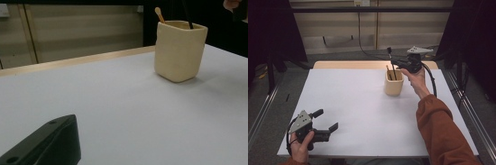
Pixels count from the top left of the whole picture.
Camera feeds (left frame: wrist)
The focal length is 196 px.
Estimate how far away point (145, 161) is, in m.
0.23
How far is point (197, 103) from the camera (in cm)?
35.4
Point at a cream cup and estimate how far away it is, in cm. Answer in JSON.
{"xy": [179, 50], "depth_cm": 37.5}
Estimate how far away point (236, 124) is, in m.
0.31
